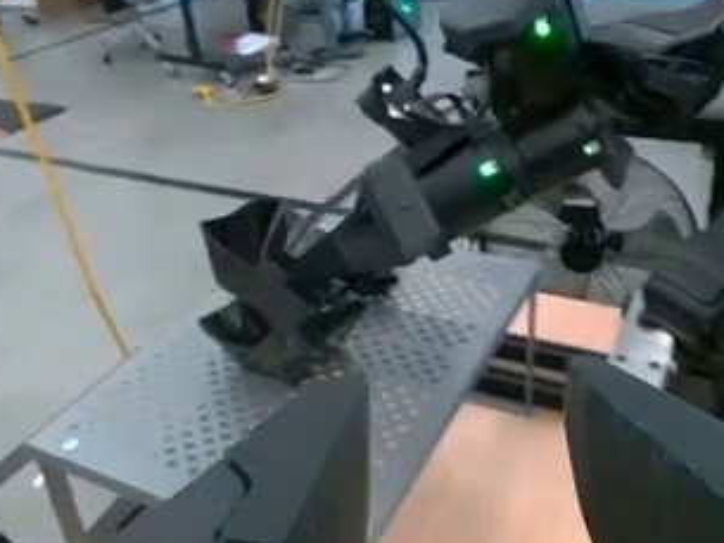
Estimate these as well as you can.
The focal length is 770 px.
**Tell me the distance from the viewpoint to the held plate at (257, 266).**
48.1 cm

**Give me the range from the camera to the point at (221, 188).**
303.5 cm

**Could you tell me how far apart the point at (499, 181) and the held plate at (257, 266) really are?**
15.8 cm

